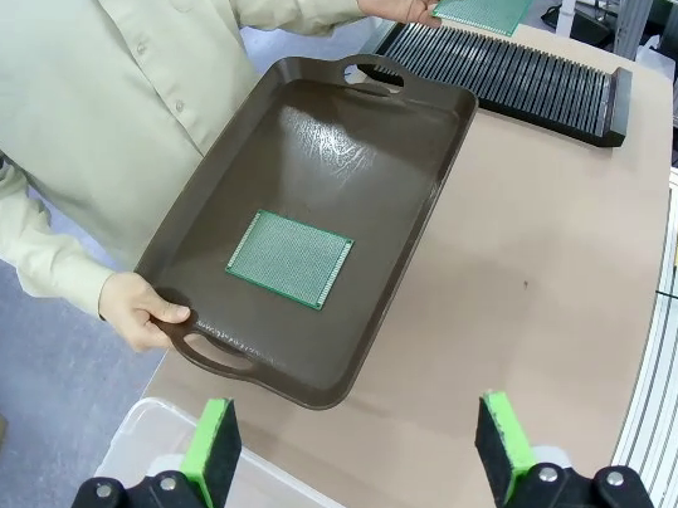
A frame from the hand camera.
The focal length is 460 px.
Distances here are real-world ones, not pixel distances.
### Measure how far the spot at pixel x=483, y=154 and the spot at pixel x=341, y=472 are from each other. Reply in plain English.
That's roughly 0.499m.

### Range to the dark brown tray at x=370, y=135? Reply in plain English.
It's about 0.535m away.

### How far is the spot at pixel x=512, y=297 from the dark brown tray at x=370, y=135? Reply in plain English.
Around 0.275m.

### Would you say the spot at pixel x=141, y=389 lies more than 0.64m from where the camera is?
Yep

